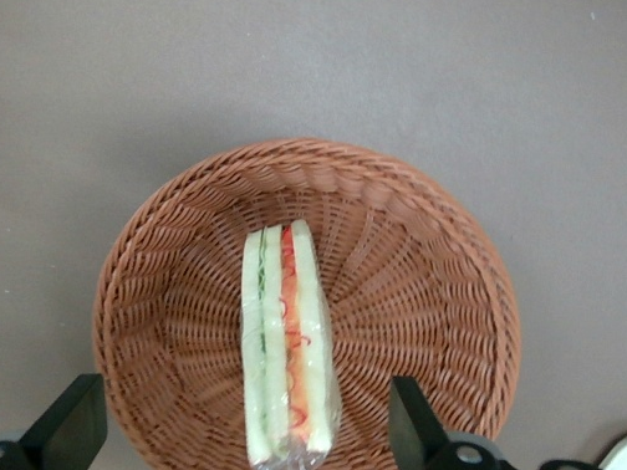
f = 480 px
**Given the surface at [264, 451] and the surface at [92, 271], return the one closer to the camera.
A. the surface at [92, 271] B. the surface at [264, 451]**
B. the surface at [264, 451]

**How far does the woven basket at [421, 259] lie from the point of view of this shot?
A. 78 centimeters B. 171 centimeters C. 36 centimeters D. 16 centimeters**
C. 36 centimeters

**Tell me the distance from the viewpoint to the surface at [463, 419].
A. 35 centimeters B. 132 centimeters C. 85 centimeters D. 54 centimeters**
A. 35 centimeters

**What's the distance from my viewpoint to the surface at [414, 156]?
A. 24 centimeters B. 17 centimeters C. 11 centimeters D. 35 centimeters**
D. 35 centimeters

